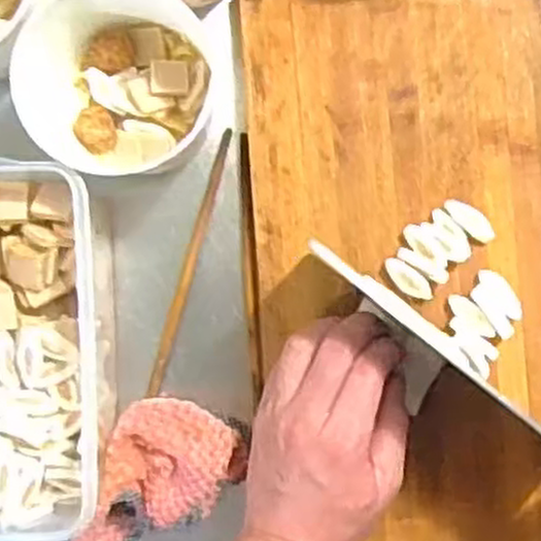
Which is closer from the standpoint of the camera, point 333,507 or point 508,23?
point 333,507

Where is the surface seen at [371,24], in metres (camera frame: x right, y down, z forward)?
(0.068, -0.164, 0.528)

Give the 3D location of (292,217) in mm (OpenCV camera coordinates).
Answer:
(15, -35, 537)

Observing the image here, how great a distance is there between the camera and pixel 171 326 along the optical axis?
0.560 m

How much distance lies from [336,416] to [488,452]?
0.419 feet

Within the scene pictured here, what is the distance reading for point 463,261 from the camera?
1.714 feet

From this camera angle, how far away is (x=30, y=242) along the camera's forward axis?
1.711 ft

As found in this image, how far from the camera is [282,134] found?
0.538m

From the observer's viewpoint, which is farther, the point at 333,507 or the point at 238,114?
the point at 238,114

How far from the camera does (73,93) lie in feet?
1.781

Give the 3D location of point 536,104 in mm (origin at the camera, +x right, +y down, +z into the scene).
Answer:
(176, -110, 518)

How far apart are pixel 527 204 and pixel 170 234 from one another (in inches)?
9.54

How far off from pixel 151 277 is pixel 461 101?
9.53 inches

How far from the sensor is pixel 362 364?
46.1cm

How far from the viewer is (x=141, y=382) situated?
1.865 feet

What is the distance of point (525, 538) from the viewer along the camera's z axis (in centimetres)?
51.7

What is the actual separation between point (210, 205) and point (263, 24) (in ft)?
0.418

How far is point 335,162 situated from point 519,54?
14.1 cm

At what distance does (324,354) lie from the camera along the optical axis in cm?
46.9

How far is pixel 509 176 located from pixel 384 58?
0.114 meters
